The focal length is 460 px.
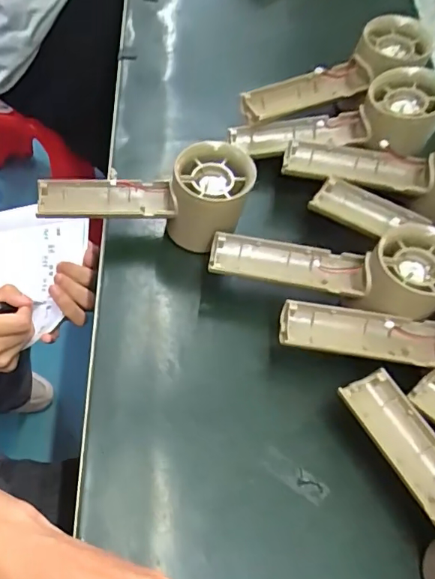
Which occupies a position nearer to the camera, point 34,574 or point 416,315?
point 34,574

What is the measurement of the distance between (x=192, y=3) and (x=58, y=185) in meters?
0.344

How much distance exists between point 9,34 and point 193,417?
2.551 feet

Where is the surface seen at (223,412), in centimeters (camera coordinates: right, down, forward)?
(0.3, 8.7, 31.8)

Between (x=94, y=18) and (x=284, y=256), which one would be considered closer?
(x=284, y=256)

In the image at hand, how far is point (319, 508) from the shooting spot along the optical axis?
0.955 feet

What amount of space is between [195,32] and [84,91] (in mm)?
417

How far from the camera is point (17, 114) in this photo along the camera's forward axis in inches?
38.75

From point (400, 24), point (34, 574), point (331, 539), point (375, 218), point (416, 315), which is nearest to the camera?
point (34, 574)

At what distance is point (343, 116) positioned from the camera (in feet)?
1.565

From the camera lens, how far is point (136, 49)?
0.542 meters

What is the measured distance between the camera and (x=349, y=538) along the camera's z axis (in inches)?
11.15

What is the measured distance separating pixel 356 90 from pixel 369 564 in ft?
1.273

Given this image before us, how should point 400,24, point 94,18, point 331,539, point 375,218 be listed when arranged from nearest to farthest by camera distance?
point 331,539 → point 375,218 → point 400,24 → point 94,18

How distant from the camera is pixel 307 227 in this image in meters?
0.452

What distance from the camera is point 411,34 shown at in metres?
0.512

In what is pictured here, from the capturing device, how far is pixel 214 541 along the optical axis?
0.876ft

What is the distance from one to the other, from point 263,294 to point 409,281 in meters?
0.093

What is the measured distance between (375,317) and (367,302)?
1.3 centimetres

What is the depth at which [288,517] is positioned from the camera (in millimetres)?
285

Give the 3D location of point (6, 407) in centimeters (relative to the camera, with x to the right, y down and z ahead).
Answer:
(-47.0, 26.3, 92.8)

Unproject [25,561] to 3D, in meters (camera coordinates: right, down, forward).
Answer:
(-0.088, 0.127, 0.178)

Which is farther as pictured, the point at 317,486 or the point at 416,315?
the point at 416,315
